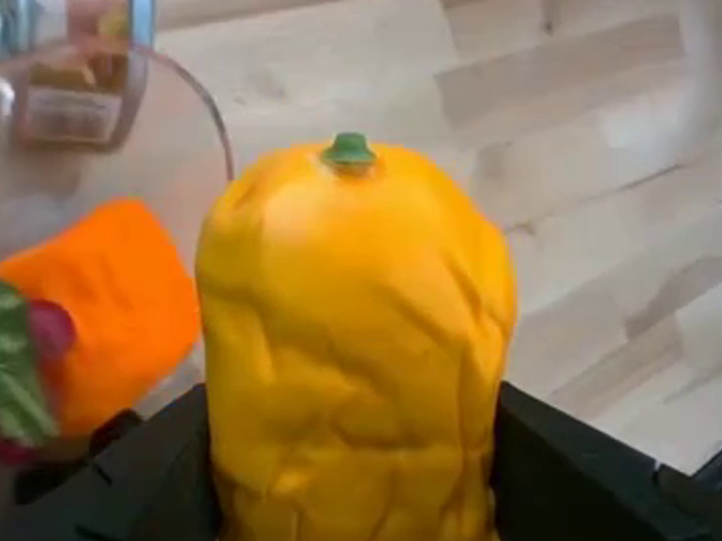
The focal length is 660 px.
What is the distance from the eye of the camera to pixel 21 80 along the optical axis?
0.170 meters

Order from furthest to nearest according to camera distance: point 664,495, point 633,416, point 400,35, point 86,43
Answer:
point 633,416 > point 400,35 > point 86,43 > point 664,495

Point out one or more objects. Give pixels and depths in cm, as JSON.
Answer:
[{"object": "yellow-orange squash", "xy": [349, 367], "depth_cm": 8.3}]

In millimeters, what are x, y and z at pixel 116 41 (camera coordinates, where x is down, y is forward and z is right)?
(-62, 174, -66)

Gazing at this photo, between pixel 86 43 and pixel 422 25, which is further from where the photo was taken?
pixel 422 25

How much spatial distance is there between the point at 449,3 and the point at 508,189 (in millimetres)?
101

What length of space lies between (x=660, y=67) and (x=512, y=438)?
0.413m

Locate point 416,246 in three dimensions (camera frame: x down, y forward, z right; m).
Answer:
(-0.003, 0.083, 0.007)

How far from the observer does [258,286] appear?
0.268ft

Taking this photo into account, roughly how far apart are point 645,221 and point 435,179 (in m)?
0.368

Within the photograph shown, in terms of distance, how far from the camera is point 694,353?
1.437ft

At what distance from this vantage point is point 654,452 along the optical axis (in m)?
0.410

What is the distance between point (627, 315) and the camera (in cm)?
40.5

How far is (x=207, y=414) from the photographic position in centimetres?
8.9

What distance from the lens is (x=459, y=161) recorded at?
342 millimetres

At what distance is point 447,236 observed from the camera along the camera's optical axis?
0.086 metres

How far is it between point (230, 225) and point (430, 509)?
4.7cm

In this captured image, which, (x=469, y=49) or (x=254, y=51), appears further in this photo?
(x=469, y=49)
